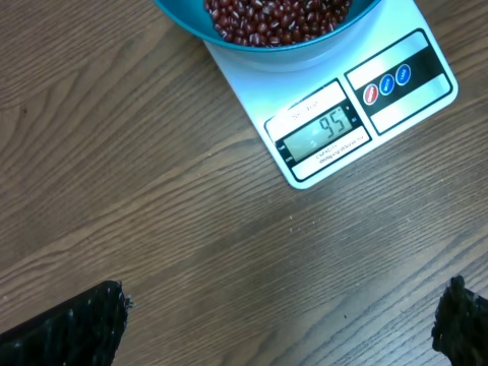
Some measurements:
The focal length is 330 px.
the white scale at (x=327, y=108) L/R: right
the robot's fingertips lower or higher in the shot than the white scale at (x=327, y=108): lower
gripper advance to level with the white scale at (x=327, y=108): 186 mm
